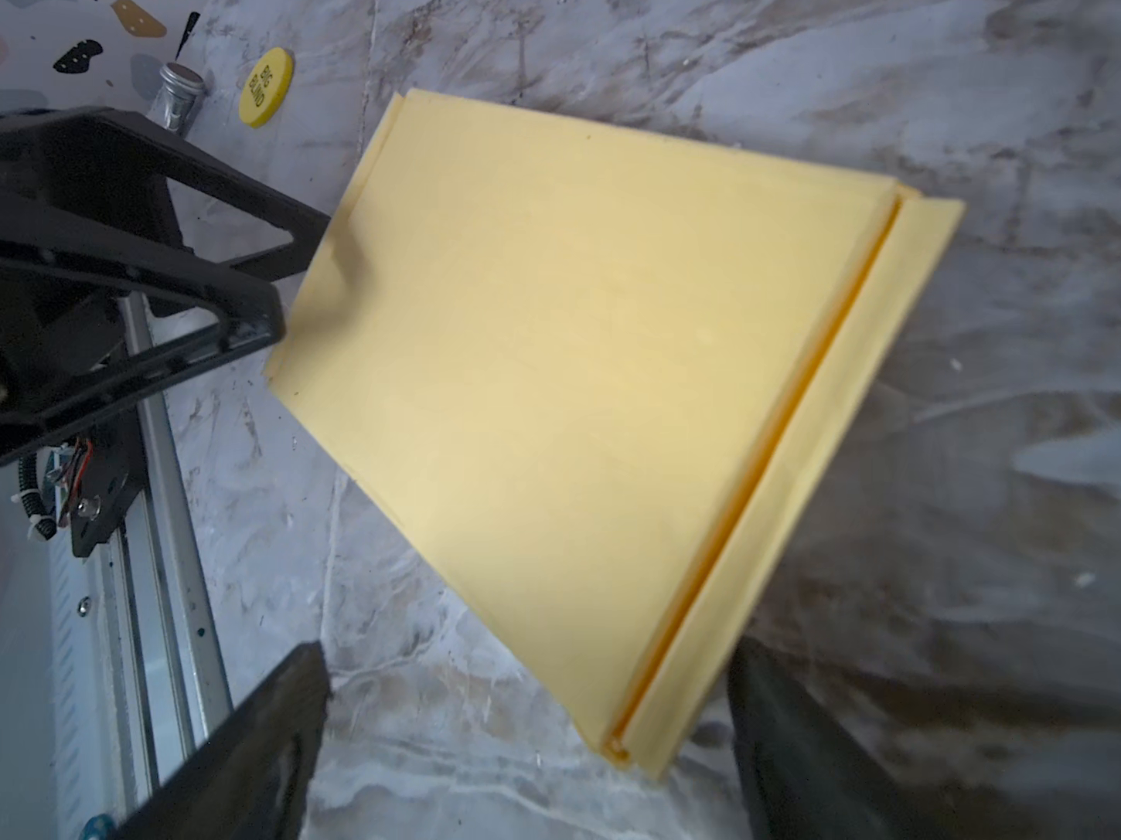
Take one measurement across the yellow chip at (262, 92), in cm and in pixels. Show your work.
Real size ≈ 4.9 cm
Edge pixels: (247, 124), (285, 50)
Size in pixels = √((285 − 247)² + (124 − 50)²) = 83 px
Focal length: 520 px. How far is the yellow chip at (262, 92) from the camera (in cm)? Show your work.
Distance from the camera = focal length × real size ÷ size in pixels = 520 × 4.9 ÷ 83 = 30.7 cm
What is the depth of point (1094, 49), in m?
0.108
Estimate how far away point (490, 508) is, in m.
0.113
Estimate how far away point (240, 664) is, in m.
0.214
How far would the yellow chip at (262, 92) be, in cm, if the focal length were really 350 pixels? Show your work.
Distance from the camera = focal length × real size ÷ size in pixels = 350 × 4.9 ÷ 83 = 20.7 cm
